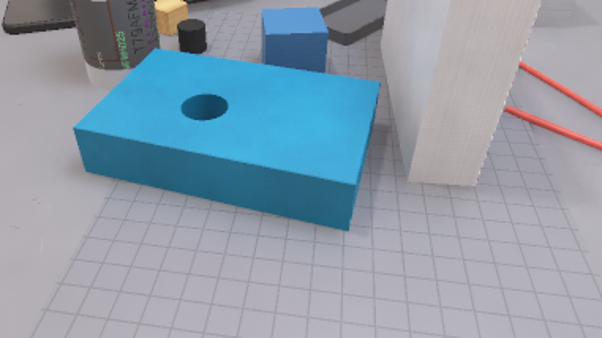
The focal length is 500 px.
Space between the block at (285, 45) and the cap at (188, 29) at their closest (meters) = 0.042
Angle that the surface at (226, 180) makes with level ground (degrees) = 90
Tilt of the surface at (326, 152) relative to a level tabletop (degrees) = 0
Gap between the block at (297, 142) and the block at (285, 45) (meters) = 0.019
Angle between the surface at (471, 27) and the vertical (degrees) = 0
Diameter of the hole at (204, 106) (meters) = 0.024
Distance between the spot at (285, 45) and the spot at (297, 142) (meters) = 0.094
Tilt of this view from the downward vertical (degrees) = 49
